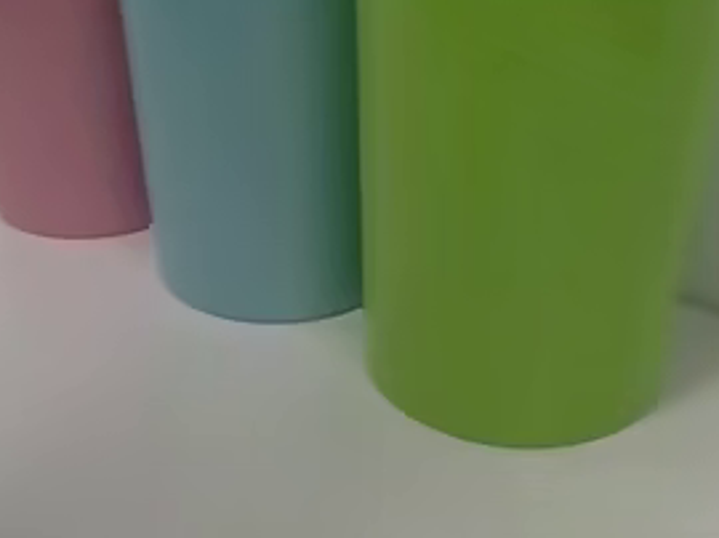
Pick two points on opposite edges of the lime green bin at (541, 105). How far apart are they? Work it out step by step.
Actual size ≈ 14.4 cm
Edge pixels: (363, 157), (707, 157)
Apparent size = 707 − 363 = 344 px
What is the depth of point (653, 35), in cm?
37.9
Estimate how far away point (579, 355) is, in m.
0.46
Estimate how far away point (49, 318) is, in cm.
61.0
